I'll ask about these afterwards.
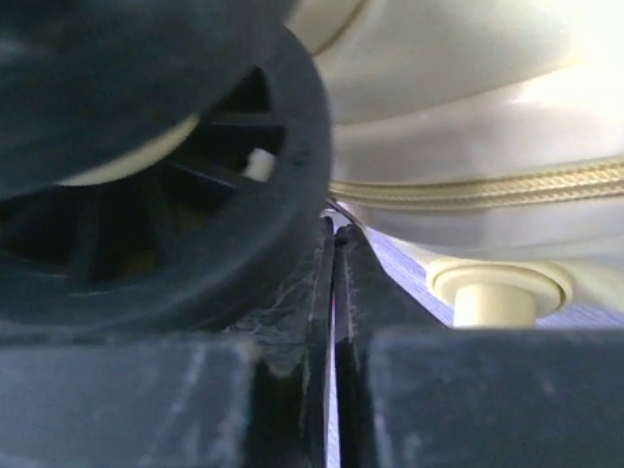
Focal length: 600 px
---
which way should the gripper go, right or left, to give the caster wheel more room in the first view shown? right
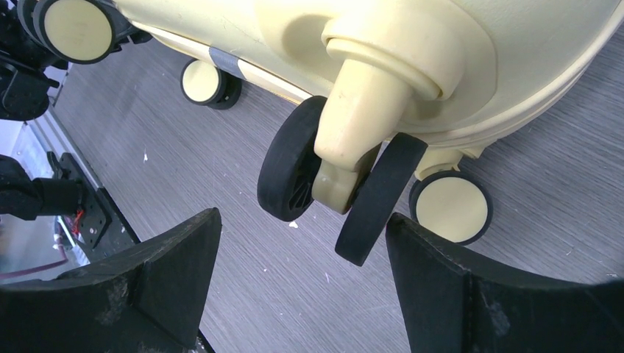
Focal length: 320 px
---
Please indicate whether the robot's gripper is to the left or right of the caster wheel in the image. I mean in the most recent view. left
